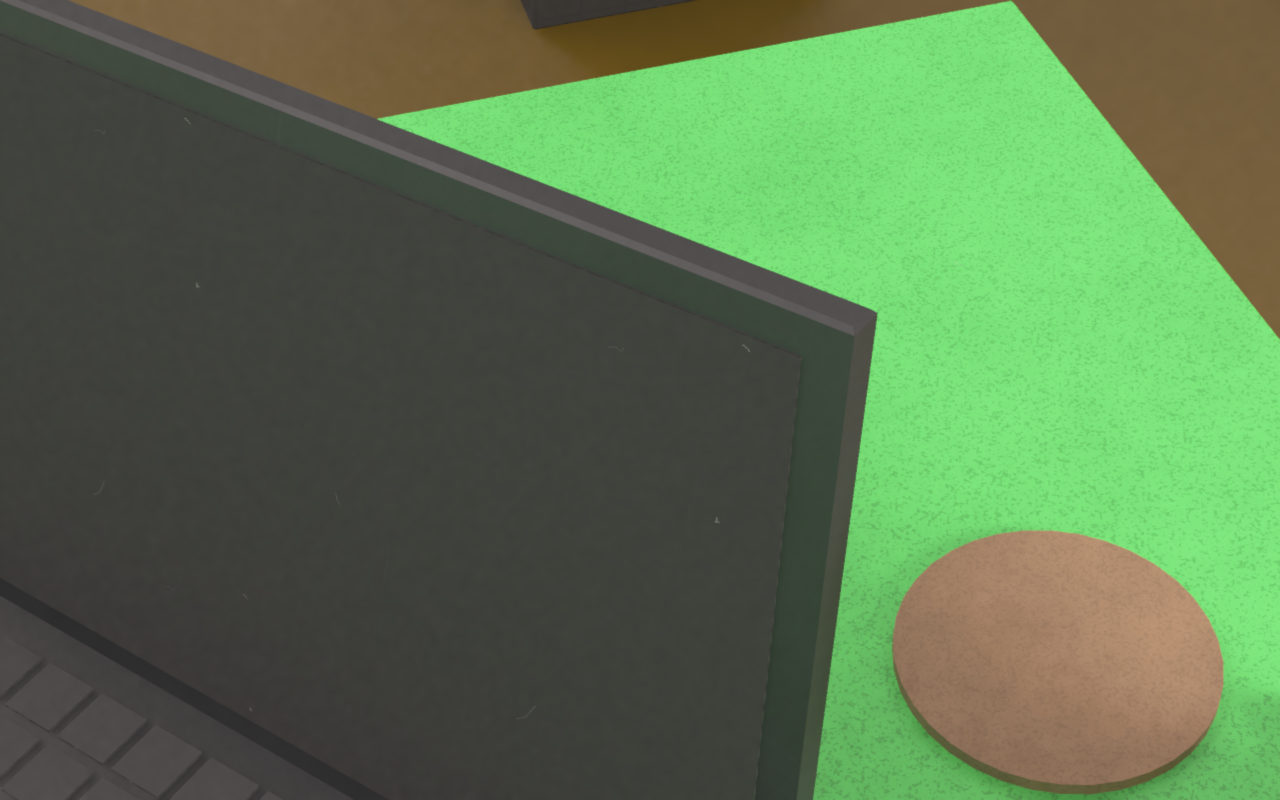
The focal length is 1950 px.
What is the distance between the camera and the coaster at x=1057, y=662? (Unit: cm)
51.3 cm

Which of the spot at x=1160, y=711 or the spot at x=311, y=225 is the shorter distance from the camera?
the spot at x=311, y=225

Distance of the spot at x=206, y=577 from the lens? (Unit: cm)
46.4 cm

How far away does the spot at x=90, y=170 sit from the point where this was shot? (Unit: cm)
40.7 cm

Checking: how far is the spot at x=398, y=121 from my camera right now? (Unit: cm)
70.7 cm

